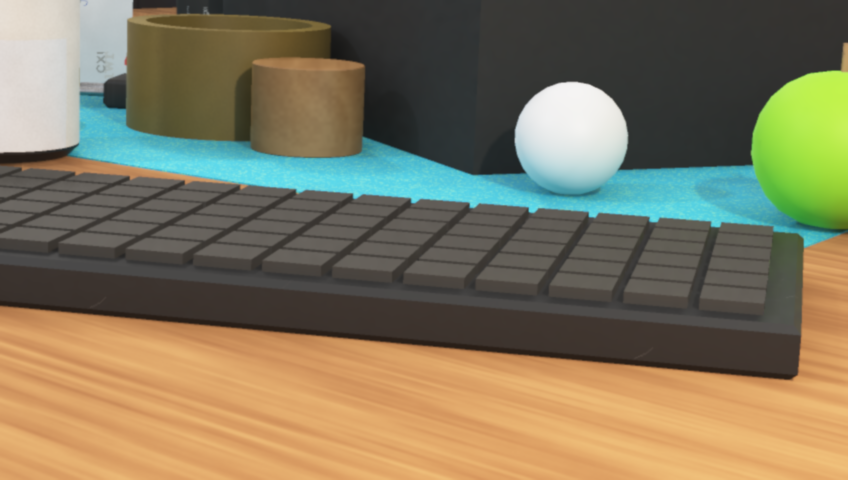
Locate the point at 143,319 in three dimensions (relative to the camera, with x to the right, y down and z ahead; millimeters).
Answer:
(-74, 21, 481)

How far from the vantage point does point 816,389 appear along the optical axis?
0.441 meters

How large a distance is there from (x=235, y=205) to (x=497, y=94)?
201mm

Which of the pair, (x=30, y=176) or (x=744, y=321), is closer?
(x=744, y=321)

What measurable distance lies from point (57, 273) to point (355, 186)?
229 millimetres

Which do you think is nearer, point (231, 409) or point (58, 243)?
point (231, 409)

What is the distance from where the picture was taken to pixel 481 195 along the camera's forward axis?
689 millimetres

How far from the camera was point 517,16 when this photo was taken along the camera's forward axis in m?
0.730

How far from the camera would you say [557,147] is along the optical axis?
677 mm

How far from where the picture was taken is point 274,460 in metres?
0.370

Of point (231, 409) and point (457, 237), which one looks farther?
point (457, 237)

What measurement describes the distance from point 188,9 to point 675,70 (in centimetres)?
36.0

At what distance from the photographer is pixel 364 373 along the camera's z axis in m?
0.438

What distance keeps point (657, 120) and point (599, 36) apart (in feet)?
0.154

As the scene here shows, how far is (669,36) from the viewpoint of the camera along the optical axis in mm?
764

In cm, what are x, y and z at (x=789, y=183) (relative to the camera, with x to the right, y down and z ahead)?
(12.7, -2.0, 63.2)

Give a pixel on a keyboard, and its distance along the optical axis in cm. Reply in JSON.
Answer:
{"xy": [406, 271], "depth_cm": 47.3}

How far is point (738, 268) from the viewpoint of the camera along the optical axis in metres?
0.495
